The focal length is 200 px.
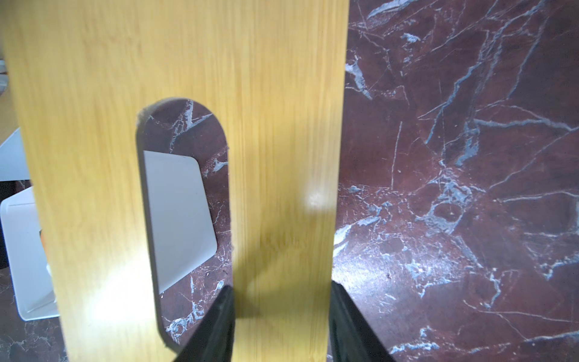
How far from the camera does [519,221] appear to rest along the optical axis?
0.556ft

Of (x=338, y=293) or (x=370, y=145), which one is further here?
(x=370, y=145)

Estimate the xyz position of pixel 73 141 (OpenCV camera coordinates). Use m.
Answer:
(-0.087, -0.014, 0.084)

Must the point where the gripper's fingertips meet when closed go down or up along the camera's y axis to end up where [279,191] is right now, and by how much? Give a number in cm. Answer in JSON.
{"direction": "up", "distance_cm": 4.5}

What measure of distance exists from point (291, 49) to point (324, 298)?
99mm

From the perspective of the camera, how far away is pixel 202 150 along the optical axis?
0.265m

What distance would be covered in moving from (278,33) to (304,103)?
2.5 centimetres

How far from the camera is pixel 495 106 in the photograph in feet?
0.566

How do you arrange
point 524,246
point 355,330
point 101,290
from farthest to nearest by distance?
point 524,246 > point 101,290 > point 355,330

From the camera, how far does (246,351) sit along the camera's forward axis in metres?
0.096

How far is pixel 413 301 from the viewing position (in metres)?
0.194

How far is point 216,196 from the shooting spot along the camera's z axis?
261 mm

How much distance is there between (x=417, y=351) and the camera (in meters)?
0.195

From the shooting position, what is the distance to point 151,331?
3.82 inches

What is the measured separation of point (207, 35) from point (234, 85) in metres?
0.019

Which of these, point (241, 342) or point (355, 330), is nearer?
point (355, 330)

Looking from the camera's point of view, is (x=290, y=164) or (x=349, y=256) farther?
(x=349, y=256)

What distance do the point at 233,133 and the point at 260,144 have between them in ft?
0.037

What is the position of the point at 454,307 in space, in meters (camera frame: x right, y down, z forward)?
(0.154, 0.110, 0.185)

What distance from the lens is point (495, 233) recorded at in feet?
0.573

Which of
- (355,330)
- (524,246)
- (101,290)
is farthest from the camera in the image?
(524,246)

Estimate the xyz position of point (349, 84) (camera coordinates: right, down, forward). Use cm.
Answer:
(6.6, -8.9, 20.7)

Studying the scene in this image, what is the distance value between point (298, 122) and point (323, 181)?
24 millimetres

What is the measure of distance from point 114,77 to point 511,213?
281 millimetres

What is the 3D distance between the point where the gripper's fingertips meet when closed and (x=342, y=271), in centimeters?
13.8

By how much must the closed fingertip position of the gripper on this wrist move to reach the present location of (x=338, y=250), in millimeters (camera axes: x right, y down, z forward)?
(56, 20, 118)

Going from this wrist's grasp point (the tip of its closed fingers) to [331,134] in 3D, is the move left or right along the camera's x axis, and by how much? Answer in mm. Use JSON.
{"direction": "right", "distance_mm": 18}
